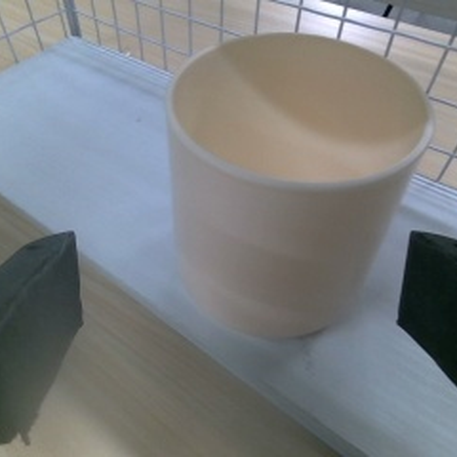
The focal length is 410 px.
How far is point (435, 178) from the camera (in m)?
0.253
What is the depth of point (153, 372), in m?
0.181
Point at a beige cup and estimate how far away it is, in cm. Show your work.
Location: (299, 119)
Endpoints: (210, 310), (333, 40)
Apparent size = sqrt((333 - 210)^2 + (310 - 40)^2) = 297 px
True size ≈ 11.2 cm
Distance = focal length * true size / apparent size = 410 * 11.2 / 297 = 15.5 cm
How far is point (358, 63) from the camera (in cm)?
14.6
